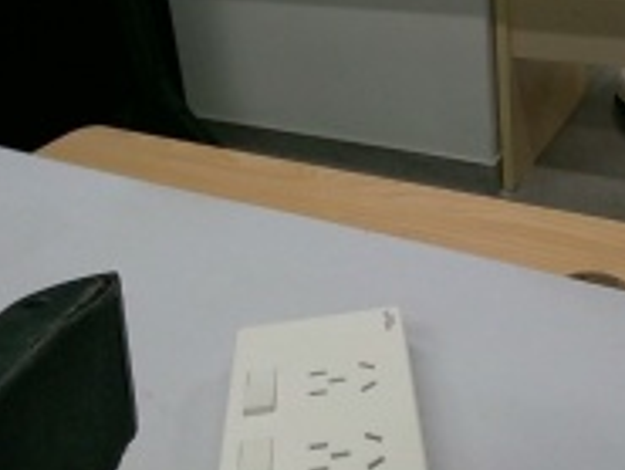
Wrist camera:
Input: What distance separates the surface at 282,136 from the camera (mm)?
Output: About 1902 millimetres
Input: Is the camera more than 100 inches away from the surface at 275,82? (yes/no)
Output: No
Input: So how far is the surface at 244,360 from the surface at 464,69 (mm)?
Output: About 1314 millimetres
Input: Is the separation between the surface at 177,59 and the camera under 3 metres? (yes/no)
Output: Yes
